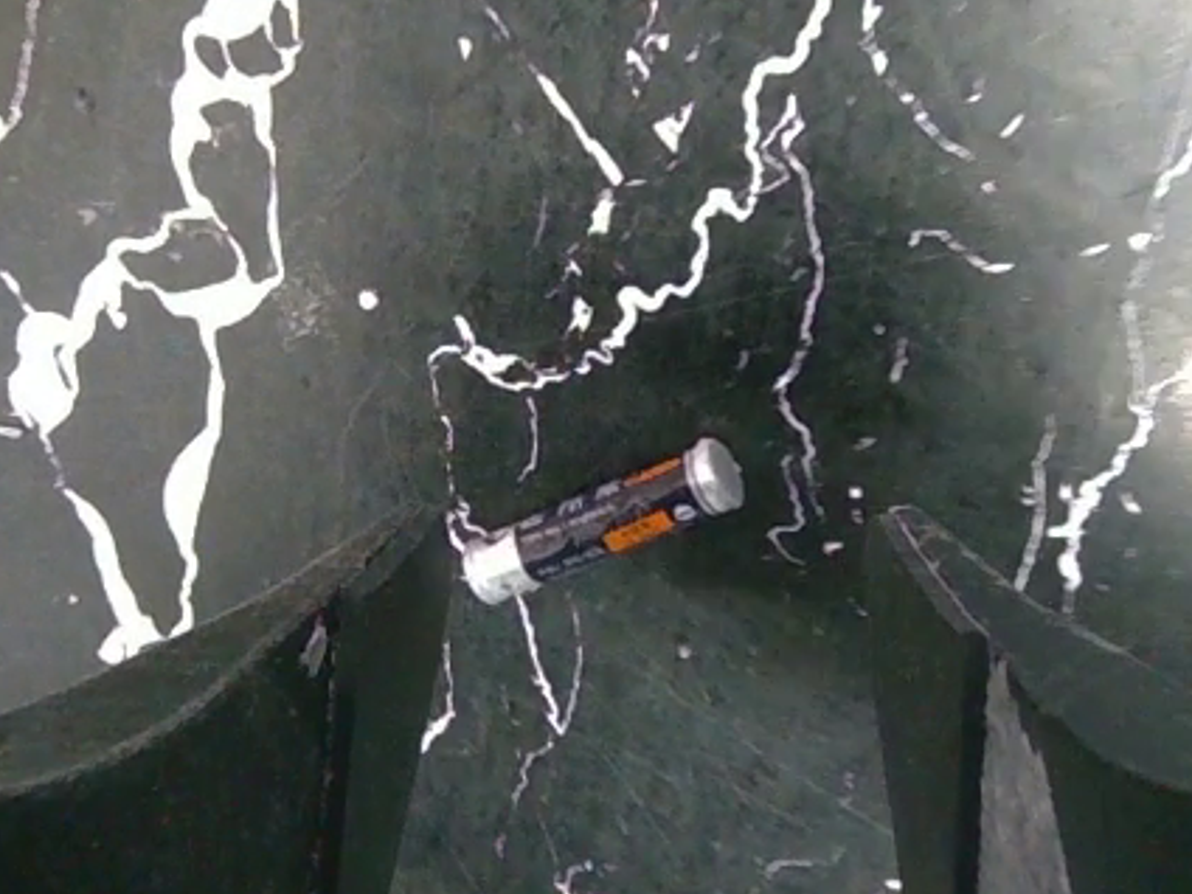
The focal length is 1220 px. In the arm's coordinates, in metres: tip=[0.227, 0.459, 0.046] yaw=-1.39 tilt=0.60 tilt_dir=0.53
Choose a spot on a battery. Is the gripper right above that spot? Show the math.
Battery: at (673, 493)
Going straight down, the gripper lands at: (684, 480)
Error right in the image ≈ -0.001 m
Error up in the image ≈ -0.002 m
Image right, in the arm's axes = (cos(yaw), sin(yaw)) = (cos(-1.39), sin(-1.39)) = (0.180, -0.984)
Image up, in the arm's axes = (-sin(yaw), cos(yaw)) = (0.984, 0.180)
Move = error right × image right + error up × image up = -0.001 × (0.180, -0.984) + (-0.002) × (0.984, 0.180) = (-0.002, 0.001) m
Goal = tip + move = (0.227, 0.459) + (-0.002, 0.001) = (0.225, 0.460) m
Length of the move = √((-0.002)² + 0.001²) = 0.002 m
Lined up (within 0.02 m)? 0.002 < 0.02, so yes
